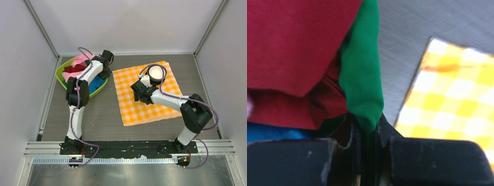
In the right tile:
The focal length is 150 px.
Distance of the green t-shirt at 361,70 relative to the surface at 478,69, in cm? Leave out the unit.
16.2
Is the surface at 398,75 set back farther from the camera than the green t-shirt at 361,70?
yes
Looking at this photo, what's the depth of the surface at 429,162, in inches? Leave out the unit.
1.2
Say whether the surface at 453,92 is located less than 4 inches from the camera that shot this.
no
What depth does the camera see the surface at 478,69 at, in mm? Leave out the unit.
186
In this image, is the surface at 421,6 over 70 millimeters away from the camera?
yes
